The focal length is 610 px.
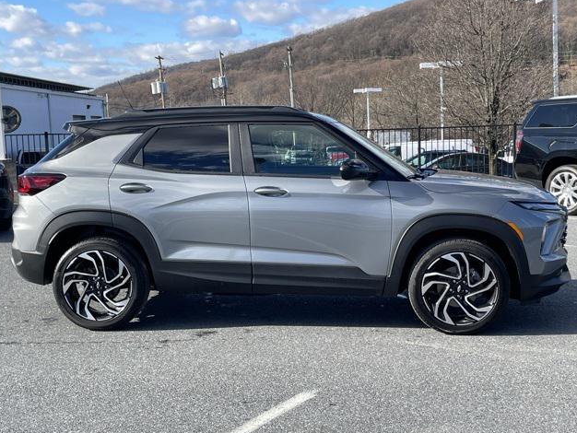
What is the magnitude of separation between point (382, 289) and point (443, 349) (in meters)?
0.63

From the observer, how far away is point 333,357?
4.39m

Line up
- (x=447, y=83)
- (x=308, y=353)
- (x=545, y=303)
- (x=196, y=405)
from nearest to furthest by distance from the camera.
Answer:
(x=196, y=405) < (x=308, y=353) < (x=545, y=303) < (x=447, y=83)

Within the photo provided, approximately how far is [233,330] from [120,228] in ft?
4.12

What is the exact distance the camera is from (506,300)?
466 cm

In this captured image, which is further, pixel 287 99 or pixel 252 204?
pixel 287 99

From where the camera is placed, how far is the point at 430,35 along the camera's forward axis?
19656 millimetres

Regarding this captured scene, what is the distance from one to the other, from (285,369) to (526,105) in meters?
17.1

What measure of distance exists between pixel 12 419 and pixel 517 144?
31.8ft

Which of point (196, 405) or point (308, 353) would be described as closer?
point (196, 405)

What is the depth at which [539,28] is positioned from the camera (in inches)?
730

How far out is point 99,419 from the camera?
351cm

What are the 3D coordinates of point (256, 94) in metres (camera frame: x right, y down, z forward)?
(-3.94, -15.14, 75.70)

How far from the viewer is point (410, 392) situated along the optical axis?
12.4ft

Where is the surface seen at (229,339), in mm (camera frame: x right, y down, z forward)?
(-475, 983, 4873)

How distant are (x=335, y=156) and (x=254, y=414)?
2150 mm

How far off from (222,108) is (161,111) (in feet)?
1.74

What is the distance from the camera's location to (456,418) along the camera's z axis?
343 centimetres

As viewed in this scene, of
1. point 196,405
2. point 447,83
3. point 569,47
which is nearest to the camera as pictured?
point 196,405

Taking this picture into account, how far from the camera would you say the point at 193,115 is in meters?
5.02

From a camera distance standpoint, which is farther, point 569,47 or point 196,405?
point 569,47

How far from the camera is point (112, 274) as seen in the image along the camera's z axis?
16.4 feet

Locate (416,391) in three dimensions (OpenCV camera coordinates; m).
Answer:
(0.80, 1.09, 3.81)
